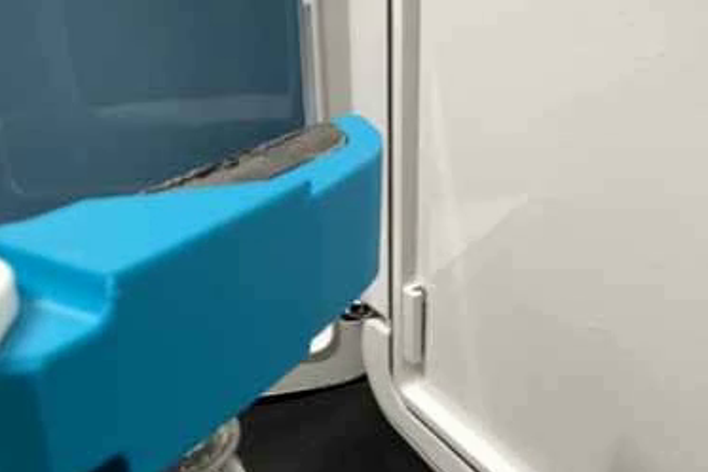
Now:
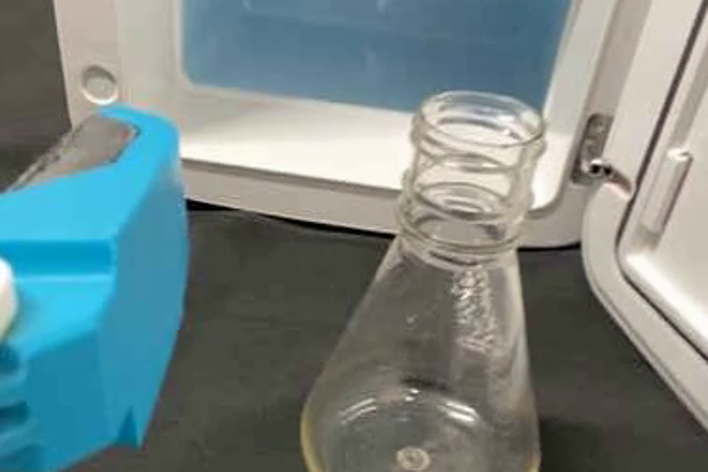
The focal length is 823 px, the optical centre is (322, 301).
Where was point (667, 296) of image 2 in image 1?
[442, 421]
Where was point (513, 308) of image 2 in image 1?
out of view
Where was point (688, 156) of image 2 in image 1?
[420, 290]
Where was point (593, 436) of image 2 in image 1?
out of view
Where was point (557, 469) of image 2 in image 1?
out of view
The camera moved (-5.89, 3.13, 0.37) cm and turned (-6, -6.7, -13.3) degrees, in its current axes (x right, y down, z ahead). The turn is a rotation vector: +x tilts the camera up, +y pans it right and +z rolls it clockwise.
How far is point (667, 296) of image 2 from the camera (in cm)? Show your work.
In image 1: (442, 421)
Lens distortion: small
Without the rotation = (442, 421) rotated by (6, 6.7, 13.3) degrees = (518, 372)
Shift in x = 518 - 667 = -149 px
Pixels from centre = 518 - 322 = 196 px
Depth = (focal length · move right - pixels from centre · move ahead) / shift = (823 · (-5.89) - 196 · 0.37) / (-149) = (-4847.47 - 72.52) / (-149) = -4919.99 / (-149) = 33.0 cm
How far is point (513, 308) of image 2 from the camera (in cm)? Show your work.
In image 1: out of view, so can't triangulate
Depth by eye ≈ 25.1 cm
